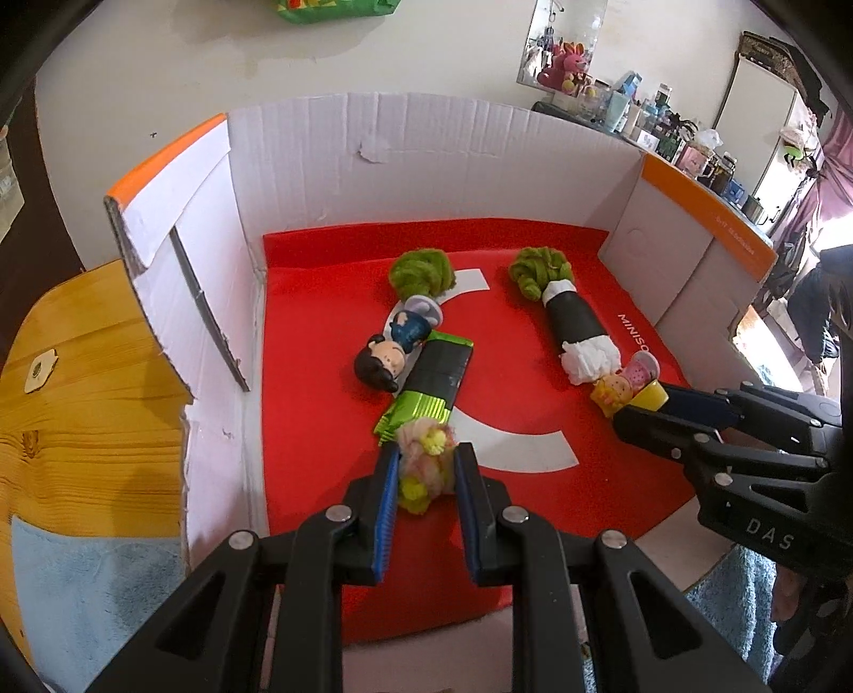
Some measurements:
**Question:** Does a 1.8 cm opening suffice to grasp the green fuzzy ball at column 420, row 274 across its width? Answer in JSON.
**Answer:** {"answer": false}

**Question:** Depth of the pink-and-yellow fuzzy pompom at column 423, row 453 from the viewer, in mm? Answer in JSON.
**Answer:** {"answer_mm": 113}

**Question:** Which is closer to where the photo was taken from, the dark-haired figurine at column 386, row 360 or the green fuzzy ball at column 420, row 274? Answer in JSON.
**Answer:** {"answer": "dark-haired figurine"}

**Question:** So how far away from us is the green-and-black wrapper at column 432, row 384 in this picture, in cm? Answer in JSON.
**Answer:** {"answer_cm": 13.6}

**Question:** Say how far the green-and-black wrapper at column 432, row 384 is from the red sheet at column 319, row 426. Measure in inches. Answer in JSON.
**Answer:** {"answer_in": 2.0}

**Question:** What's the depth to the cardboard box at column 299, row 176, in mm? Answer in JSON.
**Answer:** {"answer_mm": 141}

